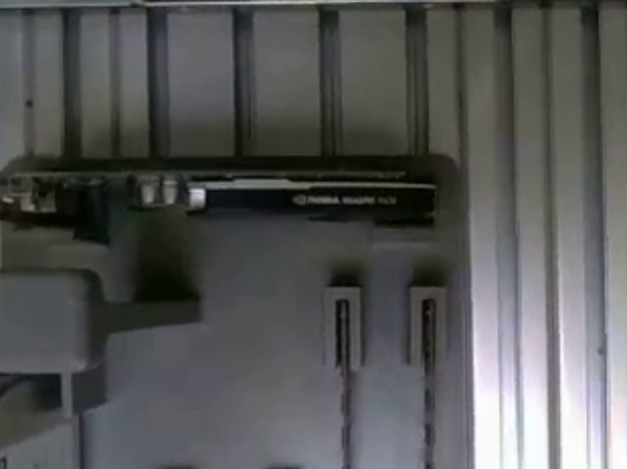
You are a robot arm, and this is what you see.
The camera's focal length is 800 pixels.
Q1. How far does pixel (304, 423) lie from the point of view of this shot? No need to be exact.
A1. Approximately 352mm.

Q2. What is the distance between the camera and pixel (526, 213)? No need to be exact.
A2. Approximately 356mm.

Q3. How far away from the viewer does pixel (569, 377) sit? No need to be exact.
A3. Pixel (569, 377) sits about 350mm away.

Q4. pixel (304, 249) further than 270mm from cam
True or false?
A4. True

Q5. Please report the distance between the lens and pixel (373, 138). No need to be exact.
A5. 365mm.

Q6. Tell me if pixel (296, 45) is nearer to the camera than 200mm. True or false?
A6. False

